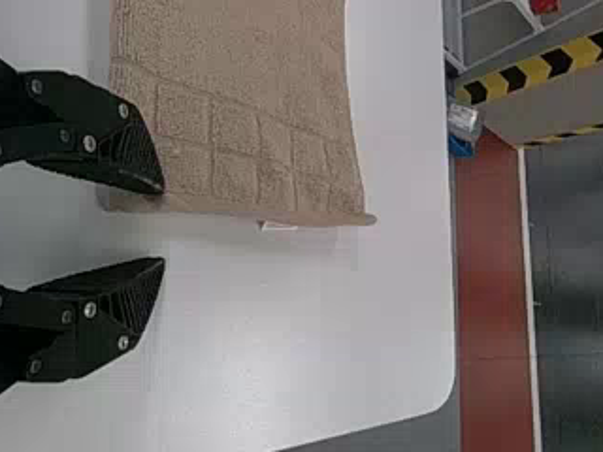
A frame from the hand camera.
Compute the depth of point (198, 398) in camera coordinates. No need to be exact. Answer: about 212 mm
Is the towel at pixel (238, 113) nearer to the camera than point (494, 424), or the other way round? Answer: the towel at pixel (238, 113)
How far away from the viewer does point (594, 287) sit? No need to be exact. Answer: about 3522 mm
What's the camera depth reading for point (274, 85)? No need to be exact. Answer: about 262 mm
Give me the range from the camera to point (330, 277). No need to be exact. Answer: about 285 mm
Point (181, 400) — depth? No need to be exact. Answer: about 205 mm
